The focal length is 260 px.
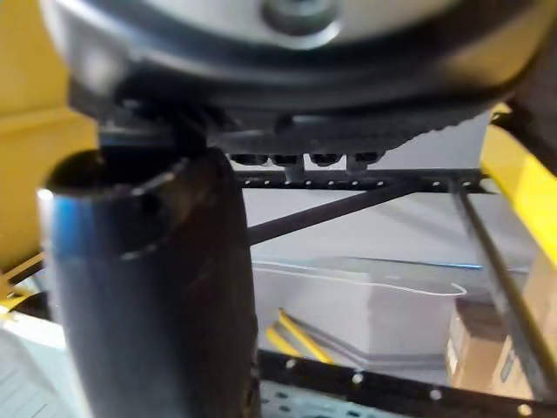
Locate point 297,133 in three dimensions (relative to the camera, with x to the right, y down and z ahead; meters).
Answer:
(0.003, -0.020, 0.065)

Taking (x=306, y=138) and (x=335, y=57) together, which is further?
(x=306, y=138)

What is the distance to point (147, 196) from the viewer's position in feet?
0.142

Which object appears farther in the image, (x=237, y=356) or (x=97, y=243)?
(x=237, y=356)

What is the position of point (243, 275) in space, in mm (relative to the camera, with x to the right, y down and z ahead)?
(-11, 17, 72)

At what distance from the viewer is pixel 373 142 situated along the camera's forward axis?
0.071 meters

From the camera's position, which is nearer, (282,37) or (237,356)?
(282,37)

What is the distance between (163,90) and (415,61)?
0.046 m

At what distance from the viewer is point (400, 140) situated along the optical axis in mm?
71

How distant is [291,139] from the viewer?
67 mm

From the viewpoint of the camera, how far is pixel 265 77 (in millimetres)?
48

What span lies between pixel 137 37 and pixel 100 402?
65 mm

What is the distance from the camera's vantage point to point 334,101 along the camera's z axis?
5.3cm

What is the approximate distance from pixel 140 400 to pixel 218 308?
0.069 ft

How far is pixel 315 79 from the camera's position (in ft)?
0.160

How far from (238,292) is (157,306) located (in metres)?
0.026

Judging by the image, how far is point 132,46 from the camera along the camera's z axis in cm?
4.4

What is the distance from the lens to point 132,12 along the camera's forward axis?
0.043 metres

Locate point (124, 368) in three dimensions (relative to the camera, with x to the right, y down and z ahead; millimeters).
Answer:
(-29, 28, 48)

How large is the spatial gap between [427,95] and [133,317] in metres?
0.069
